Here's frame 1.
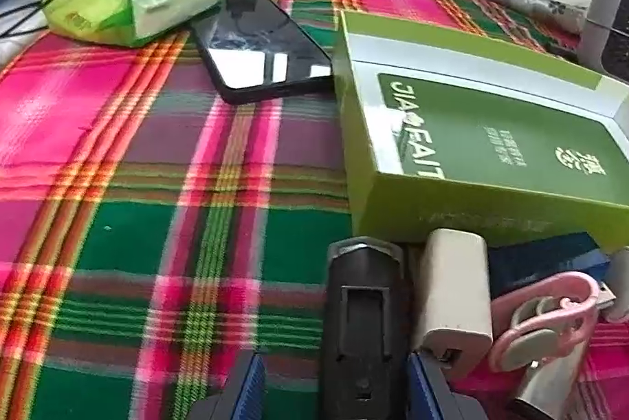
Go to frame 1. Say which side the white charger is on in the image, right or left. right
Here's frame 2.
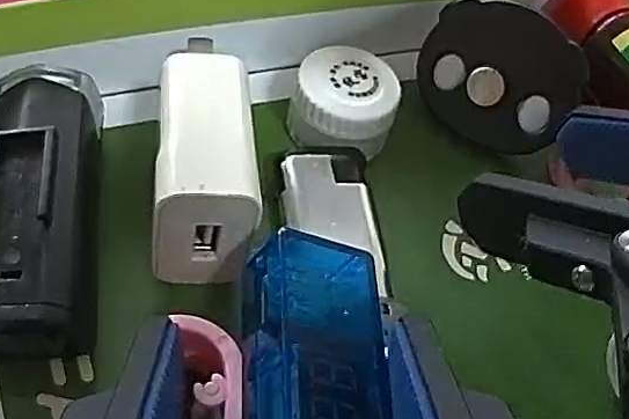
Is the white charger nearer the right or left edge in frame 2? left
